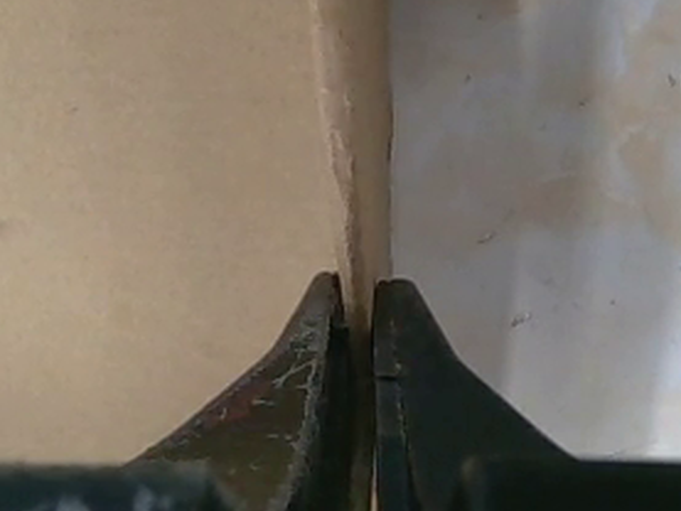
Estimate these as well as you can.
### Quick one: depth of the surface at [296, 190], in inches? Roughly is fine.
About 7 inches from the camera.

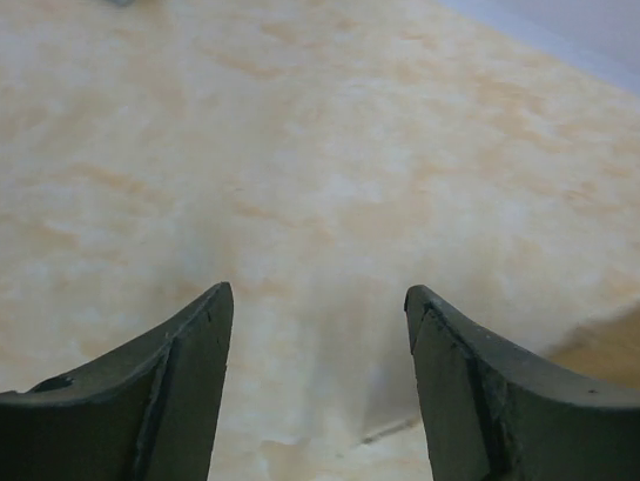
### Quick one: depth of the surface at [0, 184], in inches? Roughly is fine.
About 12 inches from the camera.

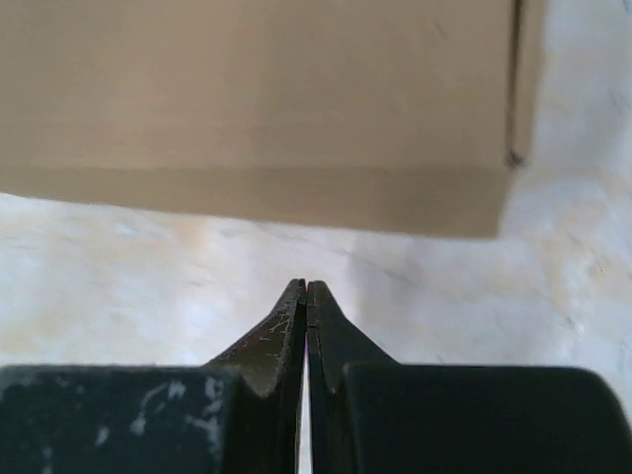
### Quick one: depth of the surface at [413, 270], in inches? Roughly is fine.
About 7 inches from the camera.

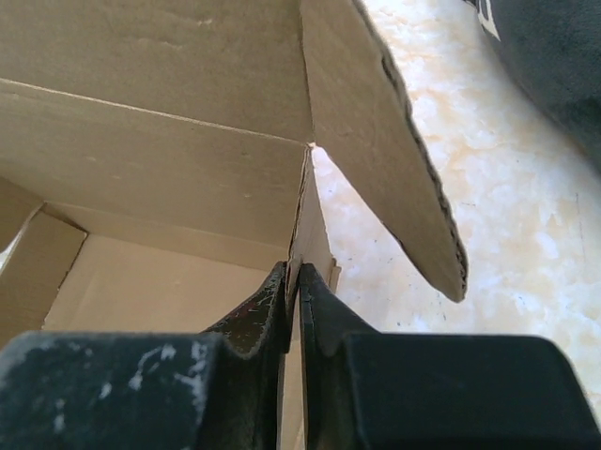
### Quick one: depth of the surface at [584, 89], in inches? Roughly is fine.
About 10 inches from the camera.

